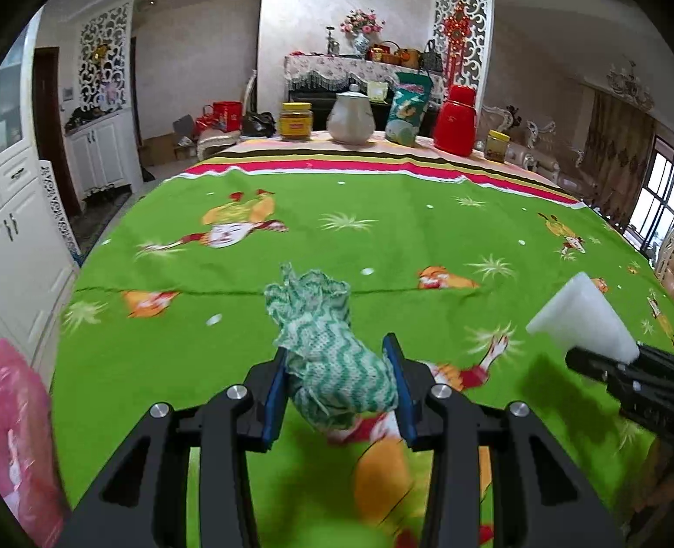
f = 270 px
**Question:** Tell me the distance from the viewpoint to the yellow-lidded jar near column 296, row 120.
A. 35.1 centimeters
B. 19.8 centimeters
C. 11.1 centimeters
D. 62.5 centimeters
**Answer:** D. 62.5 centimeters

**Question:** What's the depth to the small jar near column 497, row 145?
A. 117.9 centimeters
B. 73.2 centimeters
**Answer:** B. 73.2 centimeters

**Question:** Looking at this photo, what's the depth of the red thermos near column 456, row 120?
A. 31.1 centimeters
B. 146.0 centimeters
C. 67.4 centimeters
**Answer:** C. 67.4 centimeters

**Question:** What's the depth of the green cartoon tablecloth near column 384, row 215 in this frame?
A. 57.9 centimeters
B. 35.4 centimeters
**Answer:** B. 35.4 centimeters

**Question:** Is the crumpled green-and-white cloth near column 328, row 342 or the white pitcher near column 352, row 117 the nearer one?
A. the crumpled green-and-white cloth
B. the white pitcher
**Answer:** A. the crumpled green-and-white cloth

